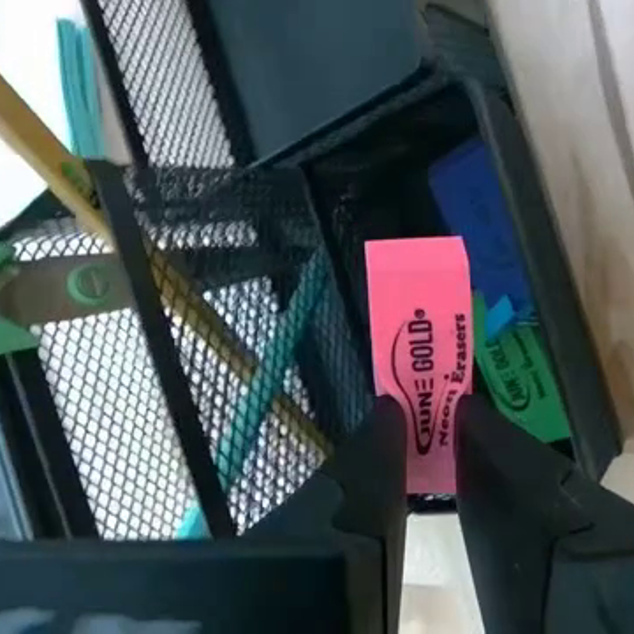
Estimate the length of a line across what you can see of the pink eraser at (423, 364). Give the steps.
Physical span ≈ 4.8 cm
Edge pixels: (415, 240), (433, 491)
Span in the image = √((433 − 415)² + (491 − 240)²) = 252 px
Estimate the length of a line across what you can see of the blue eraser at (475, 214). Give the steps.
Physical span ≈ 4.5 cm
Edge pixels: (453, 151), (505, 297)
Span in the image = √((505 − 453)² + (297 − 151)²) = 155 px
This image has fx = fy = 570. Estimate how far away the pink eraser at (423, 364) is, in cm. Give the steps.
Distance from the camera = focal length × physical span / span in the image = 570 × 4.8 / 252 = 10.9 cm
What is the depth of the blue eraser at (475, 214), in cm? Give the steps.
Distance from the camera = focal length × physical span / span in the image = 570 × 4.5 / 155 = 16.5 cm
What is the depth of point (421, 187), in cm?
17.8
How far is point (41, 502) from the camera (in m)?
0.324
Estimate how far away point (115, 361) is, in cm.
14.2
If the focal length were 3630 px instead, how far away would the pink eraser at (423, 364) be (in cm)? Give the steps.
Distance from the camera = focal length × physical span / span in the image = 3630 × 4.8 / 252 = 69.1 cm
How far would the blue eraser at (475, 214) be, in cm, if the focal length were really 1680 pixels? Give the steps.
Distance from the camera = focal length × physical span / span in the image = 1680 × 4.5 / 155 = 48.8 cm
